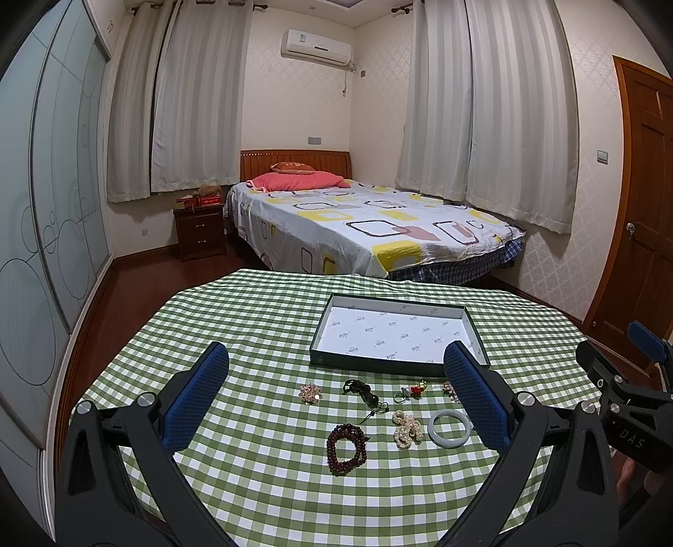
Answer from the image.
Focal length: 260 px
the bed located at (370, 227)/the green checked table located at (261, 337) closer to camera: the green checked table
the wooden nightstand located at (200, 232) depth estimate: 2.046 m
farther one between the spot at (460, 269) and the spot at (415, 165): the spot at (415, 165)
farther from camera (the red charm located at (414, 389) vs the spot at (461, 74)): the spot at (461, 74)
